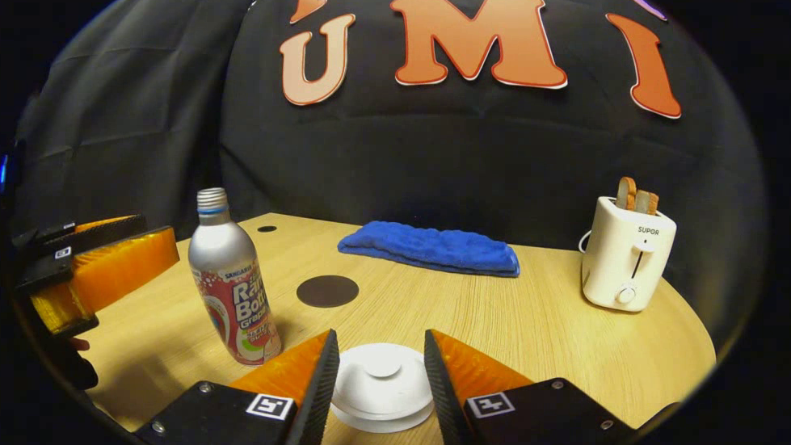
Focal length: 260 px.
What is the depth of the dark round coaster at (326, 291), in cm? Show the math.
True span: about 9.5 cm
Opposite edges: (296, 291), (359, 291)
Span in the image = 359 - 296 = 63 px
Depth = focal length * true span / span in the image = 260 * 9.5 / 63 = 39.2 cm
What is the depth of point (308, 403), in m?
0.07
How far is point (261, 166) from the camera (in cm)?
82.2
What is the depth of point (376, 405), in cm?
12.6
